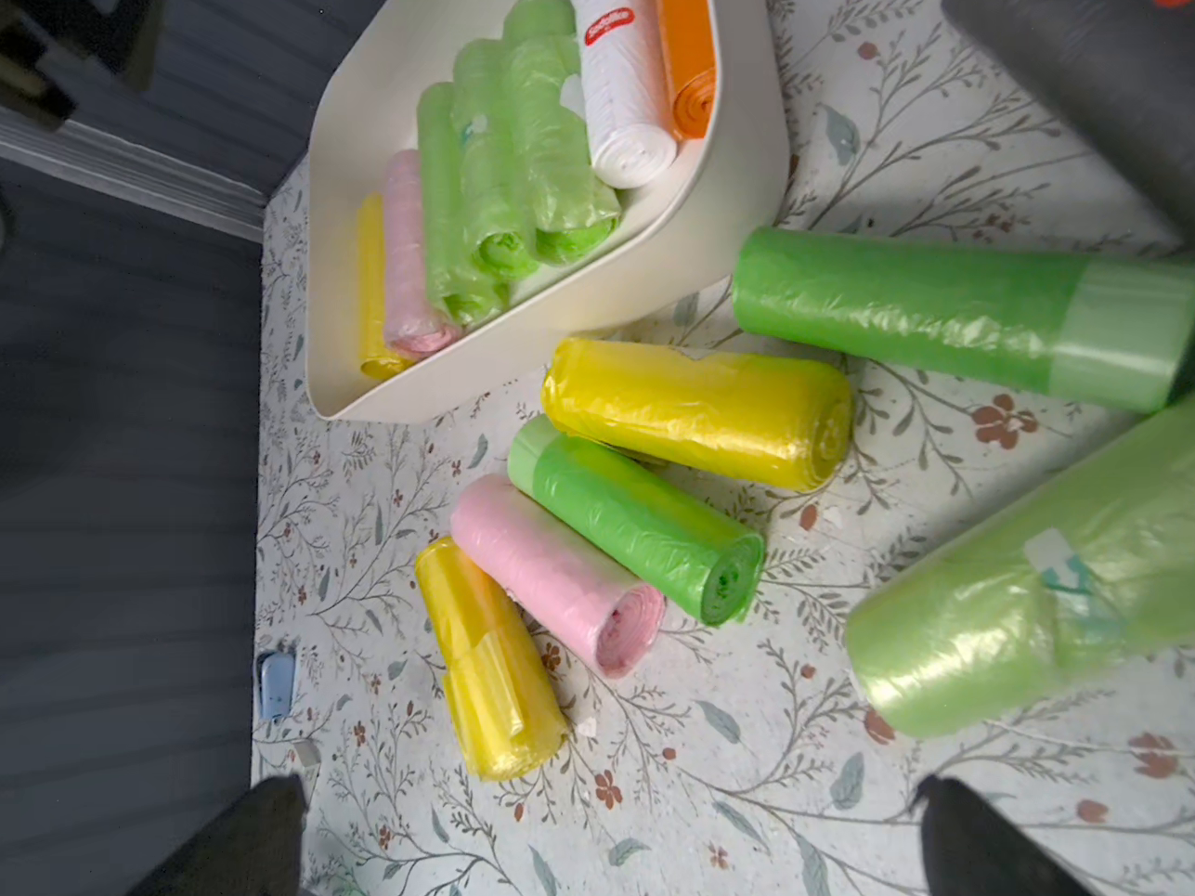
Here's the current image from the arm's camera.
> In this picture, how far from the camera is the pink roll seen at 554,572?
309 mm.
> How wide does the hand have to open to take the pink roll seen at 554,572?
44 mm.
> Measure the pink roll seen at 554,572 for me, longest side.
134 mm.
